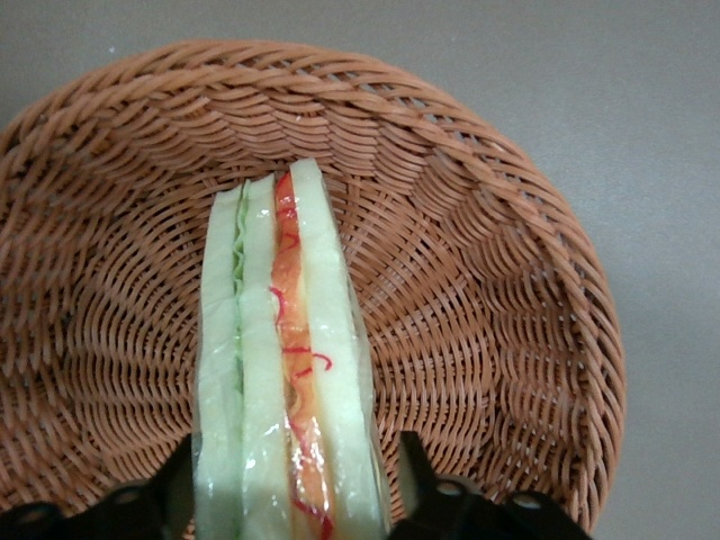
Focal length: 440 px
Prompt: What's the depth to the sandwich at (287, 372) in centimeters?
Response: 12.6 cm

Prompt: I'm trying to figure out how much farther back the basket at (495, 293) is than point (119, 520). Any idea in centimeters?
Response: 10.6 cm

Prompt: Find the depth of point (241, 20). Answer in centimeters.
Response: 19.5 cm

Prompt: How far is point (610, 407) from where the picture was taken in centimeters?
Response: 17.2 cm

